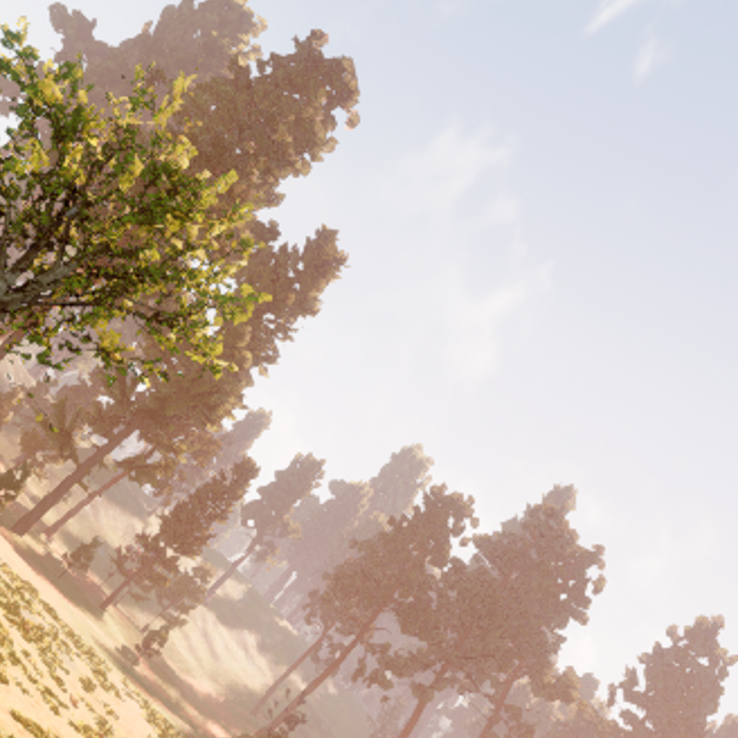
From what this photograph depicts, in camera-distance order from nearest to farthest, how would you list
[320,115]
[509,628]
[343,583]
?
[320,115], [343,583], [509,628]

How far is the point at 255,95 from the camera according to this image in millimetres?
57880

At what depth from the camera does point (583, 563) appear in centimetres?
7391

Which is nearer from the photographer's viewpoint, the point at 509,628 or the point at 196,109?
the point at 196,109

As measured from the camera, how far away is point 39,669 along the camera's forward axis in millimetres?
22366

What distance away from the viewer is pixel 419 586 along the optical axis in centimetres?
6388

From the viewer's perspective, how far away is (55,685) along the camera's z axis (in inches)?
901

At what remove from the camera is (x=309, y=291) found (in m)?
57.8

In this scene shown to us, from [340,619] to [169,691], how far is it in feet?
80.4

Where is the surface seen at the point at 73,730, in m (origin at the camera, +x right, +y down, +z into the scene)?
(-8.41, 10.35, 19.68)

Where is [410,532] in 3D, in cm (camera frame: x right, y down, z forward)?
(405, 1576, 6704)

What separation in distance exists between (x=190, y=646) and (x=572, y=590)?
41742 millimetres

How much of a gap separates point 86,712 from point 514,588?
180 feet

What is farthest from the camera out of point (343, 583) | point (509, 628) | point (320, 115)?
point (509, 628)

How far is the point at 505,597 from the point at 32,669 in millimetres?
54981

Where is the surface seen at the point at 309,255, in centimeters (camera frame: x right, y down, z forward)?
(-468, -875, 5903)

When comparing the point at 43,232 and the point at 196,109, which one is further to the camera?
the point at 196,109

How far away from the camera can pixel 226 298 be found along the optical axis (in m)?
15.0

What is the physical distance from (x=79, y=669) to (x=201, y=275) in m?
22.4

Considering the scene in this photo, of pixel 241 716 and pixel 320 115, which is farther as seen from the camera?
pixel 241 716

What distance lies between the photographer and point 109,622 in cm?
5265

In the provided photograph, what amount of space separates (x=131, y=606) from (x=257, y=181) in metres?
45.7

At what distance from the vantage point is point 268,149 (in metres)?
50.6
